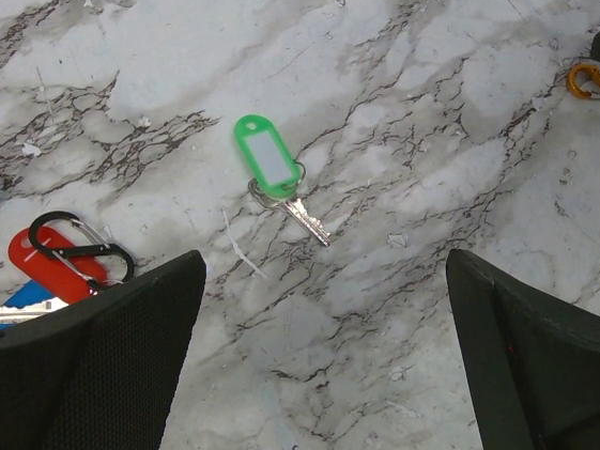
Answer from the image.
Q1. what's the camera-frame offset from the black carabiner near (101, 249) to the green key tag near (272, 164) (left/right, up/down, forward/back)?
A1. right by 79 mm, then up by 43 mm, then forward by 17 mm

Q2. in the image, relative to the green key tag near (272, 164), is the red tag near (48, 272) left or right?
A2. left

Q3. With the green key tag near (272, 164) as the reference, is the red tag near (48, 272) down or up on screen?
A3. down

